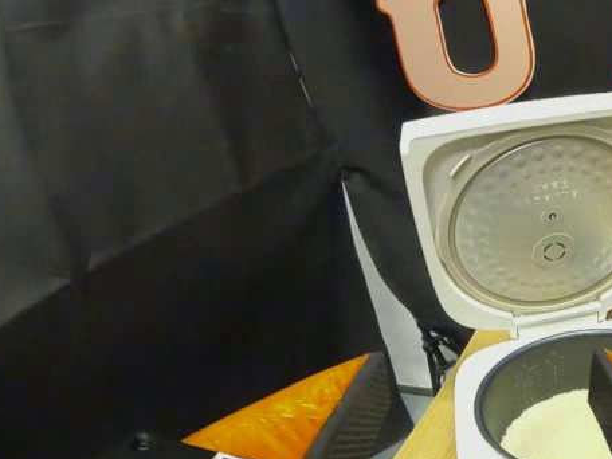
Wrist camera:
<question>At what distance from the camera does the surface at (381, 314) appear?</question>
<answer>Approximately 117.2 centimetres</answer>
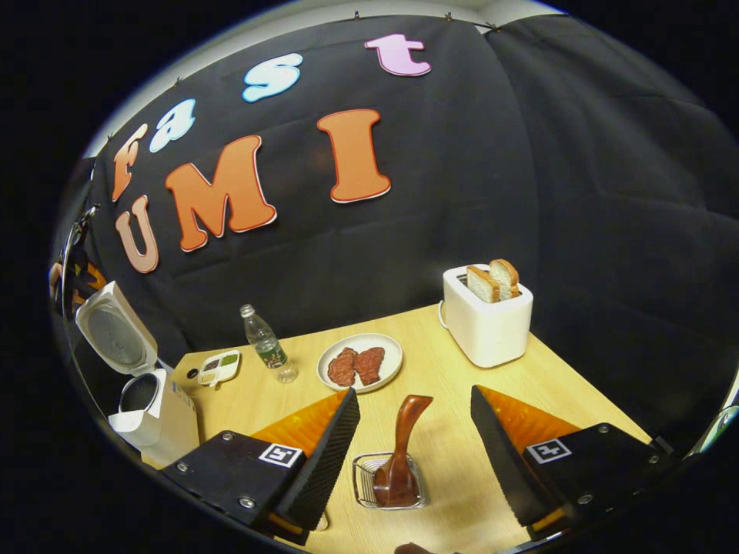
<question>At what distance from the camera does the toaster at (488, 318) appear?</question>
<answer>Approximately 35.6 centimetres</answer>
